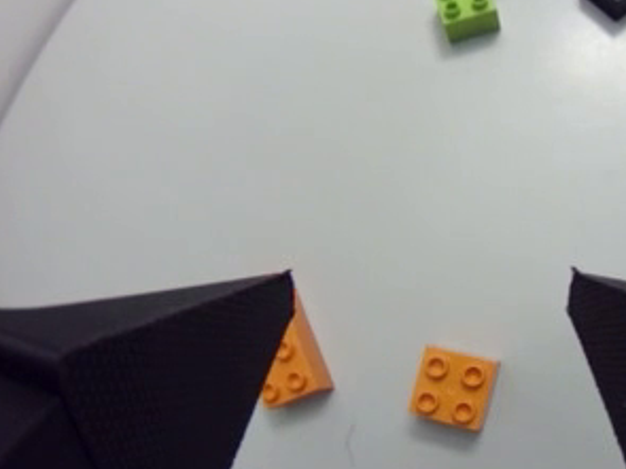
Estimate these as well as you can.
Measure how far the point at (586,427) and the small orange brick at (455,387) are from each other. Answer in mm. The small orange brick at (455,387) lies at a distance from the point at (586,427) of about 63mm.
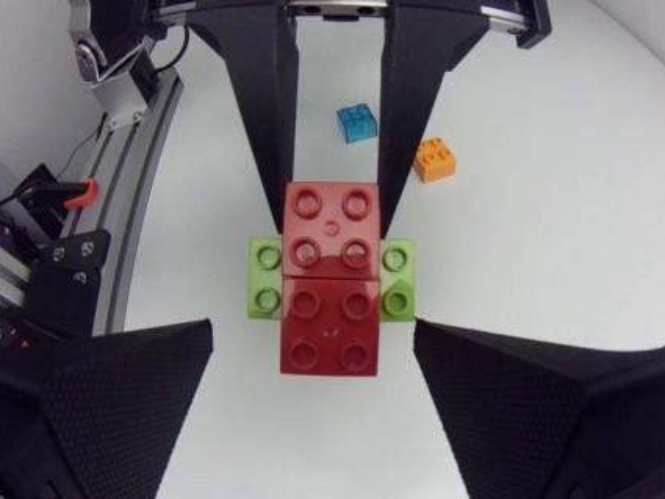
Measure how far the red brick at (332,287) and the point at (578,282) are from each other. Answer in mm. The point at (578,282) lies at a distance from the red brick at (332,287) of about 231mm.
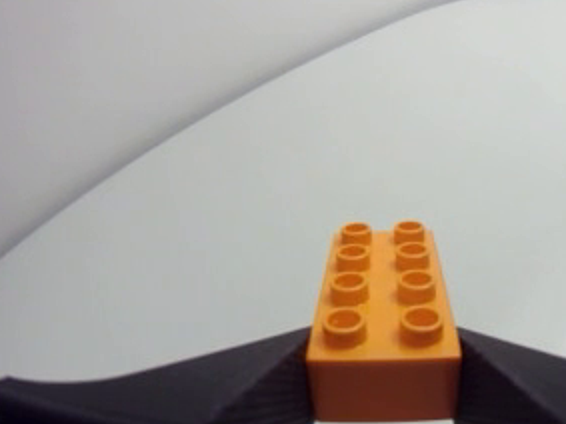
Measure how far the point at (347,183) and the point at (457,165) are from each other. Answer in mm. The point at (457,165) lies at a distance from the point at (347,183) of about 95mm.
